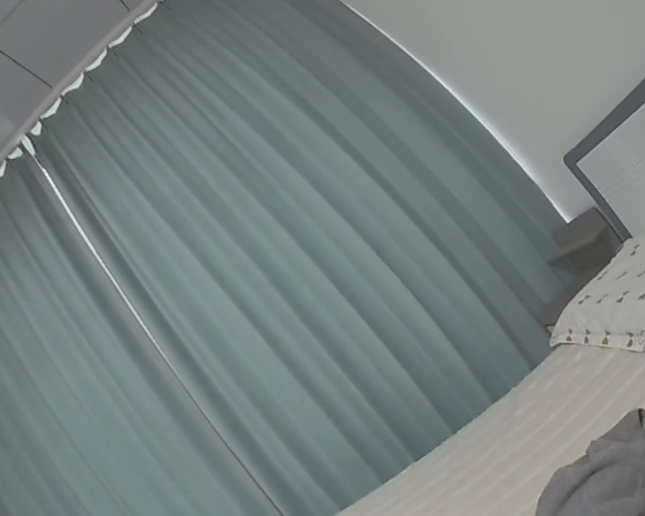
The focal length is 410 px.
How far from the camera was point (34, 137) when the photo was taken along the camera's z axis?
1.99 m

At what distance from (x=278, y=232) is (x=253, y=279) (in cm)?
22.3

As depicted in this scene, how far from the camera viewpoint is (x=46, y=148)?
1.96m

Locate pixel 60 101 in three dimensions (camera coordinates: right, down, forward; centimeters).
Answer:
(-143.3, -95.3, 201.0)

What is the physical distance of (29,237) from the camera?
1.87 meters

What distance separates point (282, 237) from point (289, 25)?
107.2cm

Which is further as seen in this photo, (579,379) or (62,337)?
(62,337)

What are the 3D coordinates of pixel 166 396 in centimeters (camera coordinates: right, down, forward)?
(-68.6, 59.7, 163.6)

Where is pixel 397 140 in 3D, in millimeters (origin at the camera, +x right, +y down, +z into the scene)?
(322, -501, 1752)

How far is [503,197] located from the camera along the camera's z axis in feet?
5.50

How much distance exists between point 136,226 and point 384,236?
1.12 metres

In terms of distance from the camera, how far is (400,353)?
5.201 feet

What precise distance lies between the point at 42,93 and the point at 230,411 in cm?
202.1

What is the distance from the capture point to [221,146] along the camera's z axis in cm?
182.3

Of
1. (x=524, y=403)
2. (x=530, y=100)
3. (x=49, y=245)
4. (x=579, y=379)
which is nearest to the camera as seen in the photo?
(x=579, y=379)

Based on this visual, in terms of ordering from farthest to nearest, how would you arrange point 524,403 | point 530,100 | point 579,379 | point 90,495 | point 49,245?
point 49,245, point 90,495, point 530,100, point 524,403, point 579,379

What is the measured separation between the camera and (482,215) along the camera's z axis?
1.67 meters

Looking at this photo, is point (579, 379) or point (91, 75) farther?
point (91, 75)

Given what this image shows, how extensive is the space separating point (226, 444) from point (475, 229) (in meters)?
1.37

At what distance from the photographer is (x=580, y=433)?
2.307ft

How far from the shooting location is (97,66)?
2018 mm

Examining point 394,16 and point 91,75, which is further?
point 91,75

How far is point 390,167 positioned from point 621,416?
129.4 cm
